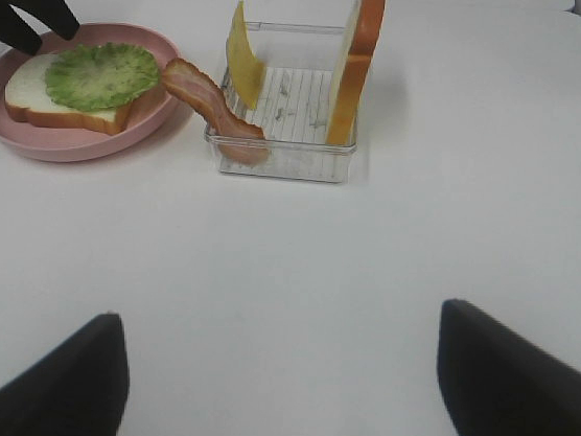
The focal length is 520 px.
Question: The spot at (47, 109) or the spot at (520, 283): which one is farther away from the camera?
(A) the spot at (520, 283) (B) the spot at (47, 109)
Answer: B

Question: what is distance of the spot at (450, 177) to the camera
(A) 19.1 inches (B) 10.4 inches
Answer: A

Question: Which one's nearer, the spot at (270, 228) or the spot at (514, 88)?
(A) the spot at (514, 88) (B) the spot at (270, 228)
Answer: B

Question: Can you estimate how far the spot at (514, 88) is from the spot at (2, 247)?
(A) 13.9 inches (B) 20.6 inches
Answer: B

Question: What's the camera's distance to the spot at (2, 247)?
(A) 17.0 inches (B) 11.4 inches
Answer: A

